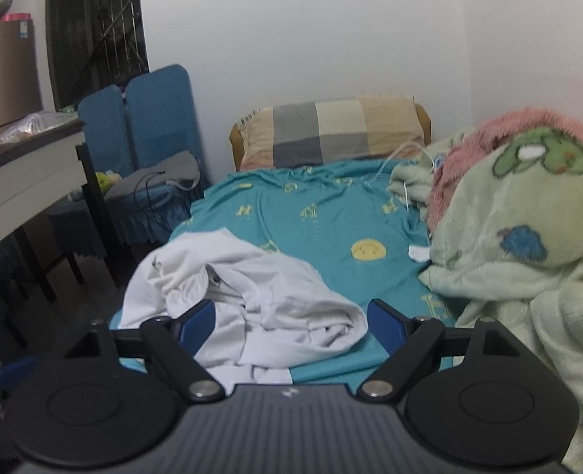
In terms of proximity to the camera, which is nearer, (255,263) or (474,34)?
(255,263)

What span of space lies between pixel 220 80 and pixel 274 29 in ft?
1.13

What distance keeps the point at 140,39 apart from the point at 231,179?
1.12 metres

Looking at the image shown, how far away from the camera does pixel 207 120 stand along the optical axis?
1314mm

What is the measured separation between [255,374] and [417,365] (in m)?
0.28

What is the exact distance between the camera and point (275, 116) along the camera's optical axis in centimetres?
104.2

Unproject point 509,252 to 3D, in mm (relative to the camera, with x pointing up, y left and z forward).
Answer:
(-17, -244, 264)

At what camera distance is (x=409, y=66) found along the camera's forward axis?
3.133 feet

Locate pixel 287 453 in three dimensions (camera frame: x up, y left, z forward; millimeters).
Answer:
(-36, 1, 40)

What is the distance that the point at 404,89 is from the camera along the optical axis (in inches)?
39.53

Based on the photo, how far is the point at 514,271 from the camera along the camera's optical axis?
25.8 cm

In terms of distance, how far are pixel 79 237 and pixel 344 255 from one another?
48.07 inches

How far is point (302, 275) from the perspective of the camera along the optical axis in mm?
410

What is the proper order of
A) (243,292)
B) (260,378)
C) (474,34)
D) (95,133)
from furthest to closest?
(95,133) > (474,34) > (243,292) > (260,378)

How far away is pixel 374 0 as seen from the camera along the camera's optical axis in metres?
0.86

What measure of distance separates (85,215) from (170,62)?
85.1cm

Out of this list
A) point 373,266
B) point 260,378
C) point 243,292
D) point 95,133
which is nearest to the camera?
point 260,378

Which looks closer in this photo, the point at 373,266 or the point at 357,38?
the point at 373,266

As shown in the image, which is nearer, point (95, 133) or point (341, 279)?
point (341, 279)

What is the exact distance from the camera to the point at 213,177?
57.18 inches

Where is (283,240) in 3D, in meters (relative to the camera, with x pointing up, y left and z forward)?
(-0.007, 0.017, 0.617)

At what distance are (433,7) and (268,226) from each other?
1081 mm

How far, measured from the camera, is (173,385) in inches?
2.37
